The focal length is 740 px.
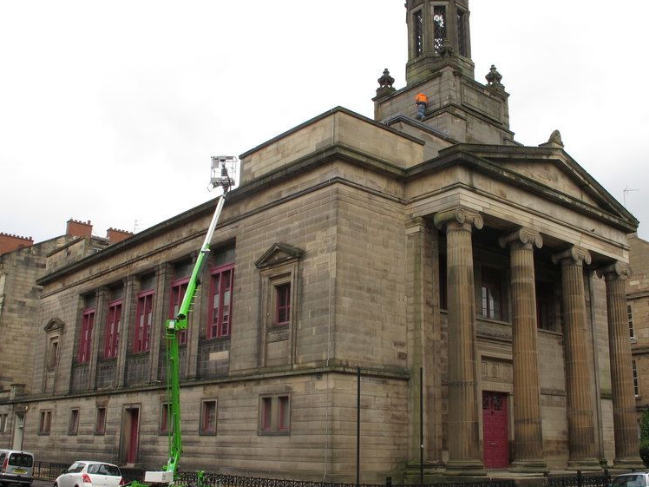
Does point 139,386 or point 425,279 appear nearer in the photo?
point 425,279

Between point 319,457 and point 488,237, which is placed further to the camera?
point 488,237

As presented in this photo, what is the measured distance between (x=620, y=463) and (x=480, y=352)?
25.5ft

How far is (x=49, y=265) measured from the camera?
50.4m

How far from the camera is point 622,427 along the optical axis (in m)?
31.4

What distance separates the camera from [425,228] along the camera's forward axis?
27634 mm

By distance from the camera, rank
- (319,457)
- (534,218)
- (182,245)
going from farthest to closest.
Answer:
1. (182,245)
2. (534,218)
3. (319,457)

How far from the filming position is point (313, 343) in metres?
25.5

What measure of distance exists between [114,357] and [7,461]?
777cm

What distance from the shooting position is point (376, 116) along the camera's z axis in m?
40.9

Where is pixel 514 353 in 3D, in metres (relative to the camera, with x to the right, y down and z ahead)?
(6.97, 4.03, 26.88)

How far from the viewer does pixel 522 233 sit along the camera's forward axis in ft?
92.5

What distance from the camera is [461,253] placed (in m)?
25.9

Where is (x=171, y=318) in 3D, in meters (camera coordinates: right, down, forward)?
(-7.37, 3.59, 35.91)

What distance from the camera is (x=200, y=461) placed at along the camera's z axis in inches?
1160

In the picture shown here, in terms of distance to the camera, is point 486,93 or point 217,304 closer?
point 217,304

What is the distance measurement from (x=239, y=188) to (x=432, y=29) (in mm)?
14563

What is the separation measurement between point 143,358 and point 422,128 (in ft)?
57.4

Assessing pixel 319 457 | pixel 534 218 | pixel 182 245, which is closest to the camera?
pixel 319 457

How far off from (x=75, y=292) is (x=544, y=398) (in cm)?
2791

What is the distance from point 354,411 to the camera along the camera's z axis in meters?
24.4

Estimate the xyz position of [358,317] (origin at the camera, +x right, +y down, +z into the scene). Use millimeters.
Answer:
(1188, 2544, 25531)

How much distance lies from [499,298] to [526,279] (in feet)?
16.7
